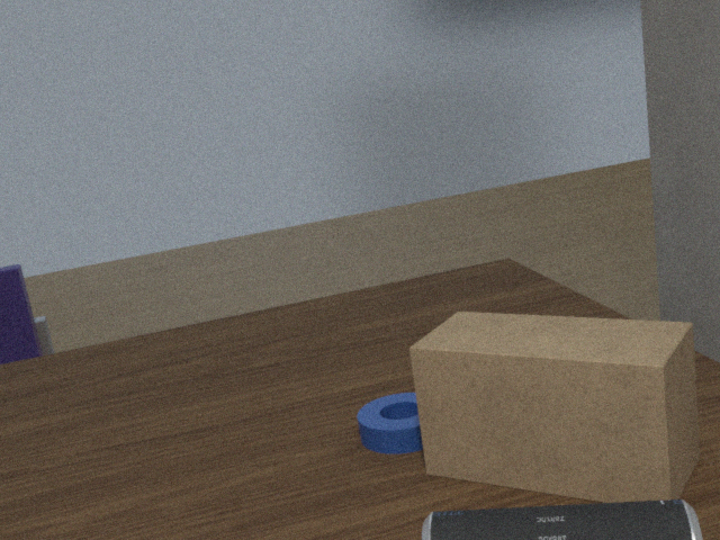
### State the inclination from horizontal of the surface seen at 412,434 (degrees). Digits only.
89

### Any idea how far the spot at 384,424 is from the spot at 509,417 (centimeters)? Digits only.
12.1

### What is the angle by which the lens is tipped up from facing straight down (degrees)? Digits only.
75

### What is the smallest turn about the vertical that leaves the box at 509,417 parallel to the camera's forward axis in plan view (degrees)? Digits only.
56

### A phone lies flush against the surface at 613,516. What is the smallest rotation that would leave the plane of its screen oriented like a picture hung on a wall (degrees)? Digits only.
80

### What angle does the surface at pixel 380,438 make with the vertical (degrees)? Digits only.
0

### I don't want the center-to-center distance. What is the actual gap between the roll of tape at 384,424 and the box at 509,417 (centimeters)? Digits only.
1.4

